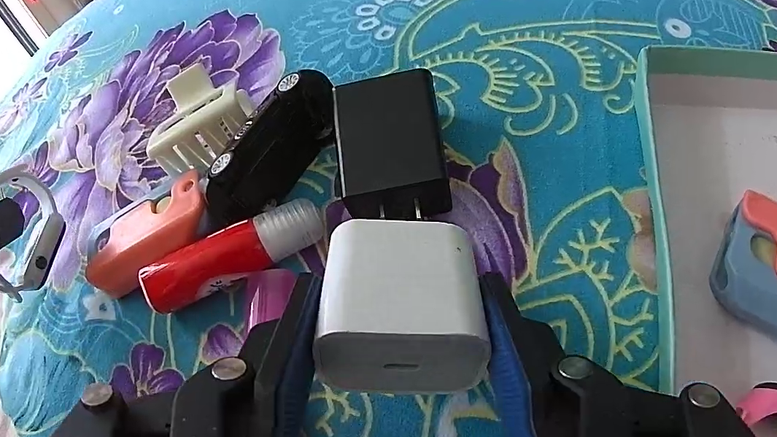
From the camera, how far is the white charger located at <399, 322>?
9.5 centimeters
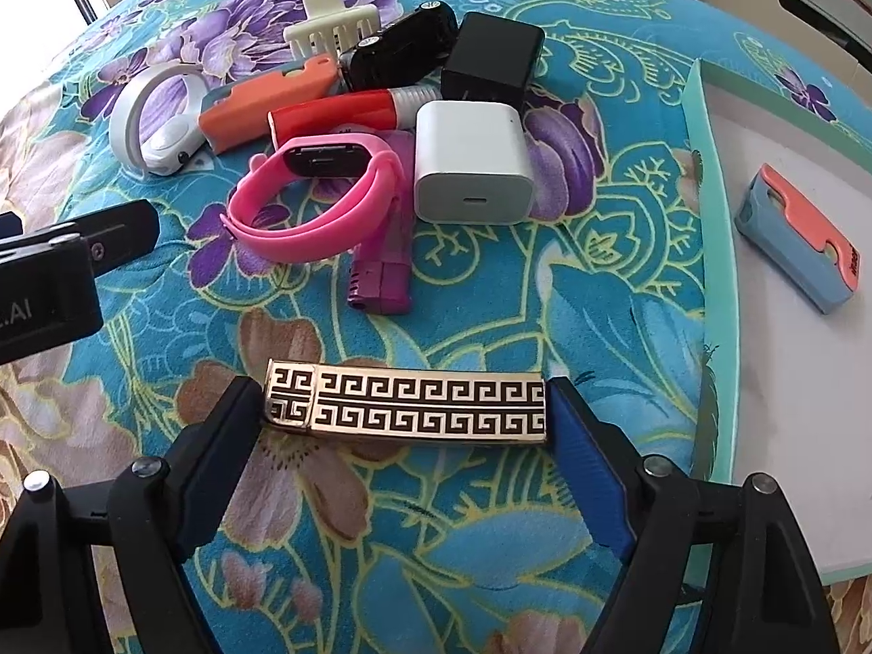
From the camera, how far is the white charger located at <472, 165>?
13.2 centimeters
